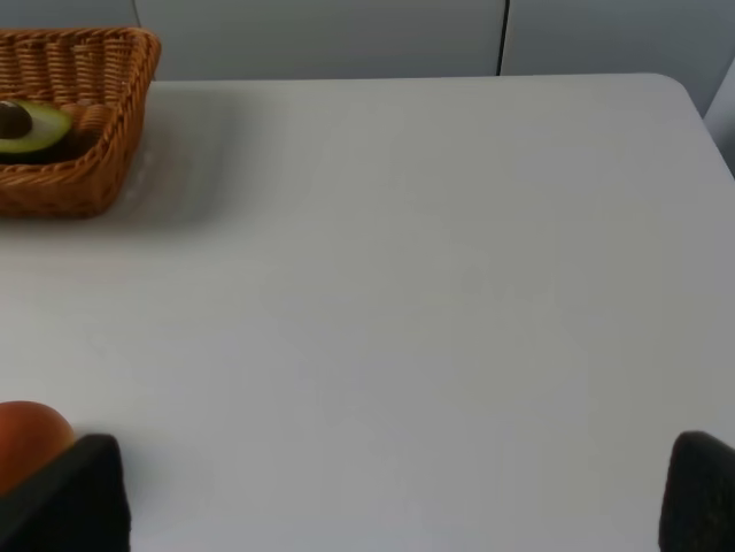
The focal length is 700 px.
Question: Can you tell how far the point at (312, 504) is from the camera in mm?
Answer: 390mm

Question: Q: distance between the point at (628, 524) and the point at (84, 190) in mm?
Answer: 413mm

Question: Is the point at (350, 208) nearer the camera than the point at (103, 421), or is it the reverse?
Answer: The point at (103, 421)

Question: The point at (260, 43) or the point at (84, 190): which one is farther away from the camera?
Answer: The point at (260, 43)

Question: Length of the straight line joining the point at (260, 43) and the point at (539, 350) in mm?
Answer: 458mm

